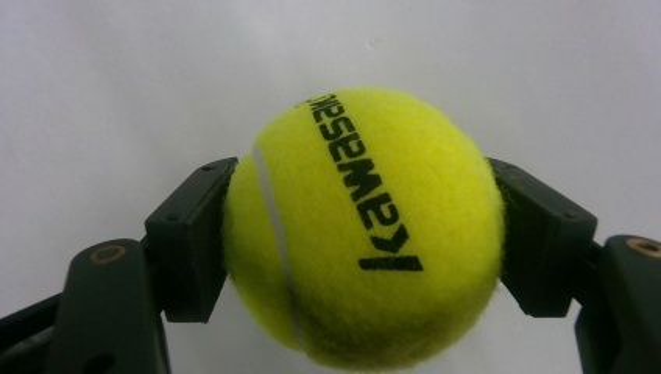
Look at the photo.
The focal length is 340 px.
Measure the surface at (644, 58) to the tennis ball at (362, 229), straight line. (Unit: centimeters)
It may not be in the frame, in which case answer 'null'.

15.7

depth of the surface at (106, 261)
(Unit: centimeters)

6.8

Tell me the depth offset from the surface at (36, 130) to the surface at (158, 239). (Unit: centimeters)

-7.2

